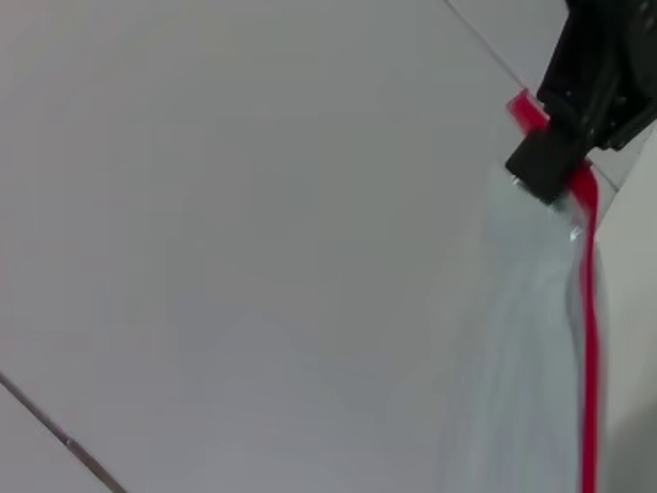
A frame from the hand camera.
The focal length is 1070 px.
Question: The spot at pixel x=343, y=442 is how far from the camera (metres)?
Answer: It's 0.478 m away.

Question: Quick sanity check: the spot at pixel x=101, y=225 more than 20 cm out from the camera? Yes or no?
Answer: Yes.

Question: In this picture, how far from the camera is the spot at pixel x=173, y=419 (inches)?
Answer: I'd say 17.4 in.

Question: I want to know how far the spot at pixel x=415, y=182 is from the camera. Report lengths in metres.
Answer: 0.528 m from the camera.

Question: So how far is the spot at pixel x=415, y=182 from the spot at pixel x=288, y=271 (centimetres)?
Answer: Somewhere around 8.6 cm.

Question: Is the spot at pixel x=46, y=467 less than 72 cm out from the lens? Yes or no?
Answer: Yes.

